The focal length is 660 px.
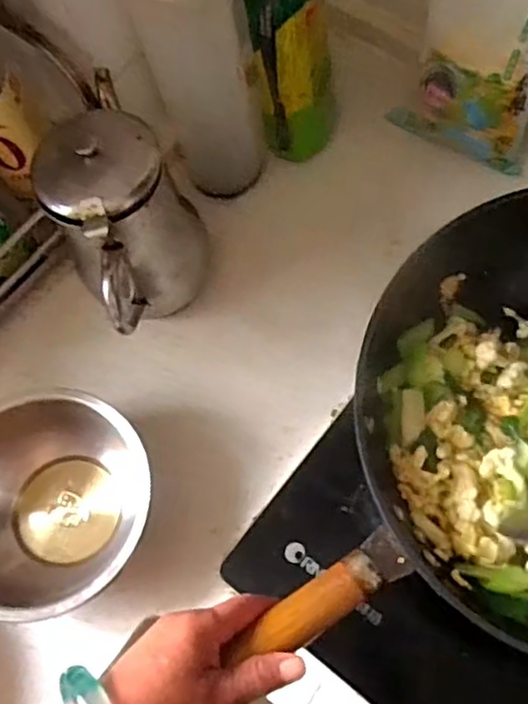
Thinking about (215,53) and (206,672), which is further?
(215,53)

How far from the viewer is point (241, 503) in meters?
0.57

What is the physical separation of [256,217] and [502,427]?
1.112 ft

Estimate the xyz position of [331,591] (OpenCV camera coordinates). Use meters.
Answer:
(0.041, 0.144, 0.387)

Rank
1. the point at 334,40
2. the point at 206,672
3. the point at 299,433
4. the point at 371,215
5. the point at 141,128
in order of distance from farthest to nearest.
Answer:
1. the point at 334,40
2. the point at 371,215
3. the point at 299,433
4. the point at 141,128
5. the point at 206,672

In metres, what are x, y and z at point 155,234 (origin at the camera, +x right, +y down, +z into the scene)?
(-0.087, -0.095, 0.556)

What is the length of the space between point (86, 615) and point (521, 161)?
1.917 feet

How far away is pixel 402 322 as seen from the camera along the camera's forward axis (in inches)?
18.93

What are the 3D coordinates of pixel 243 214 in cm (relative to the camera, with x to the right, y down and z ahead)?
(-1.9, -13.9, 68.7)

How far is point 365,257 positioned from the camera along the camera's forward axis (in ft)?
2.10

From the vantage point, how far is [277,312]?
63.8cm

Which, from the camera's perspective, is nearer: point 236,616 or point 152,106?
point 236,616

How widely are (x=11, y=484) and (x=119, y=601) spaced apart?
13.7 centimetres

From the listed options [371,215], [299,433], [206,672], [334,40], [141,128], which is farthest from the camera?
[334,40]

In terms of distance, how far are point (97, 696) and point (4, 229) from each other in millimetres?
433

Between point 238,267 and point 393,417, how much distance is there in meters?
0.27

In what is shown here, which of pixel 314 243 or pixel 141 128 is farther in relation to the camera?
pixel 314 243

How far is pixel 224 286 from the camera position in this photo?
659 mm

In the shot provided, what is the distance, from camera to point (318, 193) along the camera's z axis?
0.68 m

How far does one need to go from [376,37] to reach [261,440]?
0.48 metres

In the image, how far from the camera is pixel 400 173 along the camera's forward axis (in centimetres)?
66.1

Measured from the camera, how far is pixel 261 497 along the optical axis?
56.3 cm

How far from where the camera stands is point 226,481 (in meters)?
0.58
